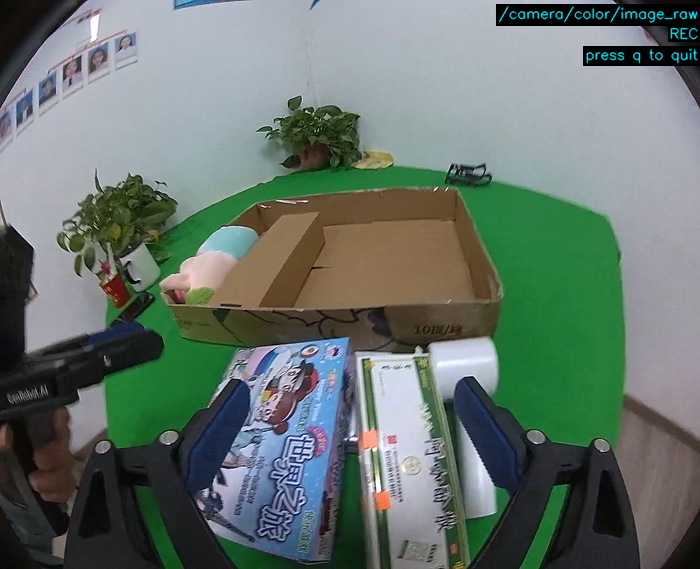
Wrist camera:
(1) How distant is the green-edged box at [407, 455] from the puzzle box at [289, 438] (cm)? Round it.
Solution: 8cm
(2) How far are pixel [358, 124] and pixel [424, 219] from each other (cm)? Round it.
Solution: 91cm
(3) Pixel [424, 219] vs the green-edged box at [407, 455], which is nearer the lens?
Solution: the green-edged box at [407, 455]
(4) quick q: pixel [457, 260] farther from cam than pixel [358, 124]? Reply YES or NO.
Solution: NO
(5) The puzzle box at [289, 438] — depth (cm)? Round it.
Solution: 17cm
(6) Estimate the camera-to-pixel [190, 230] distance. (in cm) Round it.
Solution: 88cm
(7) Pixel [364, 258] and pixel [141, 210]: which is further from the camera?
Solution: pixel [141, 210]
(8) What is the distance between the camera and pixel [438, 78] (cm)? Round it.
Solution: 73cm
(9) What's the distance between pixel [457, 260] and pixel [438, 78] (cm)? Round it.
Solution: 86cm
